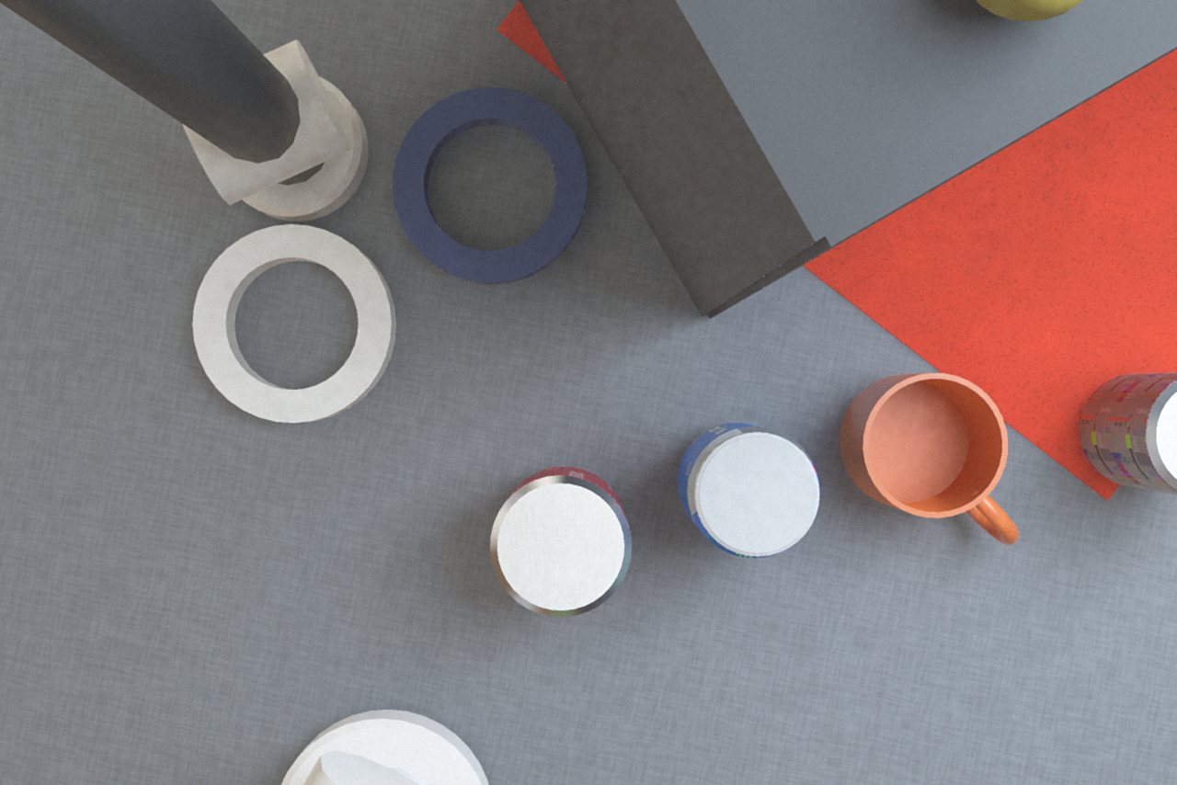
**Question:** In terms of depth, which comes first from the camera: the point at (885, 550) or the jar at (748, 489)?
**Answer:** The jar at (748, 489) is in front.

**Question:** At what distance from the camera does the point at (627, 601) appear? Answer in cm.
**Answer:** Roughly 95.6 cm.

**Question:** Guess how far the can at (561, 542) is from the lens. Answer in cm.
**Answer:** The can at (561, 542) sits about 84.6 cm away.

**Question:** camera to the point at (782, 767) distance pls
Answer in cm.
**Answer:** Roughly 95.6 cm.

**Question:** I'd like to know the distance between the point at (782, 40) and the jar at (748, 489). Answer in cm.
**Answer:** Just about 38.4 cm.

**Question:** The point at (167, 311) vs the point at (782, 40): is the first one nearer the camera? Return a boolean.
**Answer:** False

